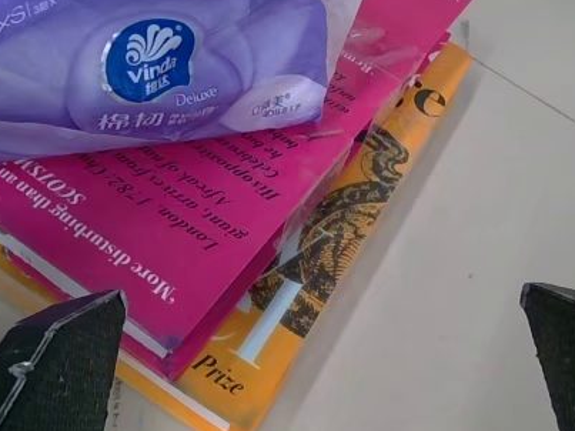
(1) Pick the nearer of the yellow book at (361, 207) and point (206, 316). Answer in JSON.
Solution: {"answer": "point (206, 316)"}
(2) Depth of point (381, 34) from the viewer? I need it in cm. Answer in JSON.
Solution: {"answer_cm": 26.6}
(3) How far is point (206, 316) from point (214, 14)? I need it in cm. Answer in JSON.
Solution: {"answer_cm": 9.1}
